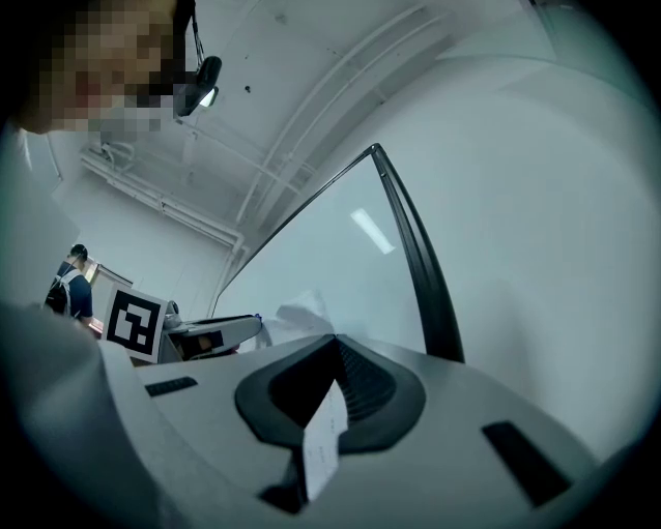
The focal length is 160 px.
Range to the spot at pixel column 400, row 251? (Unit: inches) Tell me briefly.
The depth of the spot at pixel column 400, row 251 is 5 inches.
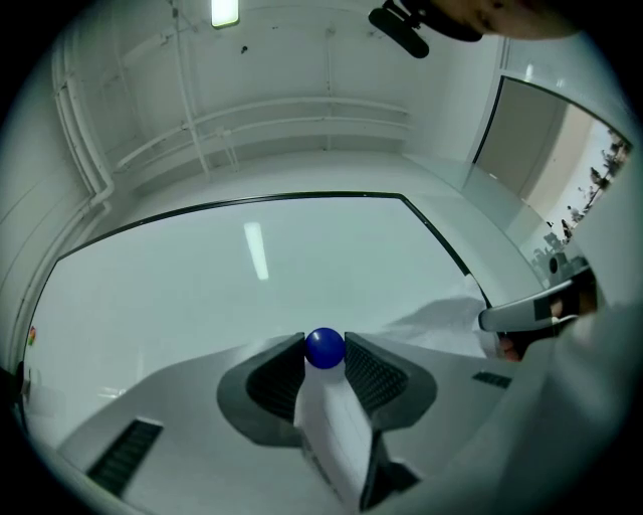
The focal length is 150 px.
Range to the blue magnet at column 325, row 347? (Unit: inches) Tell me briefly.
The depth of the blue magnet at column 325, row 347 is 4 inches.
